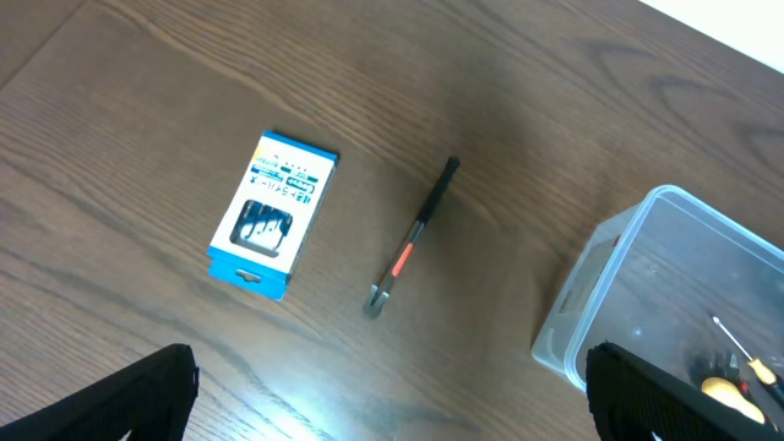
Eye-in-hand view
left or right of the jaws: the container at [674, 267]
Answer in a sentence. To bring the tool in line with the container at [674, 267], nudge it right.
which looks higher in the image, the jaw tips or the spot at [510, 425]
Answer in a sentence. In the image, the jaw tips appear higher than the spot at [510, 425].
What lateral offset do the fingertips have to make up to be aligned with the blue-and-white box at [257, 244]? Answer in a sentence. To line the gripper up with the blue-and-white box, it needs to move 12.7 centimeters to the left.
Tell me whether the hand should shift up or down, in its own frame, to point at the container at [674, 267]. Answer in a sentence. For pointing at the container at [674, 267], the required vertical shift in the gripper's frame is down.
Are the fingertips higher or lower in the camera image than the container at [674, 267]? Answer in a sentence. In the camera image, the fingertips appear lower than the container at [674, 267].
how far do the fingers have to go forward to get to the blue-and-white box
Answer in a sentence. The approach-axis offset between the TCP and the blue-and-white box is 25.2 centimeters.
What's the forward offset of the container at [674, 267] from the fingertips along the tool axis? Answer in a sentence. Measured along the approach axis, the fingertips are short of the container at [674, 267] by 28.1 centimeters.
